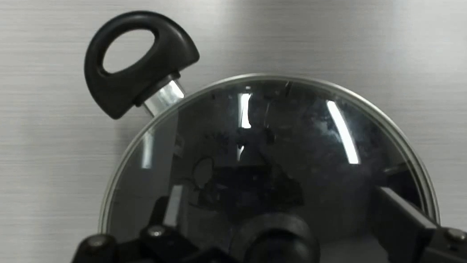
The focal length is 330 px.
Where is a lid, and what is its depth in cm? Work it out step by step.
Position in the image: (274, 150)
Opposite edges: (133, 141), (437, 210)
Size in pixels = sqrt((437 - 133)^2 + (210 - 141)^2) = 312 px
Physical size: about 22.3 cm
Distance from the camera = focal length * physical size / size in pixels = 330 * 22.3 / 312 = 23.6 cm
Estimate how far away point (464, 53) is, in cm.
34.2
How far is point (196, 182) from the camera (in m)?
0.240
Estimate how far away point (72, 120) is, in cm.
34.5
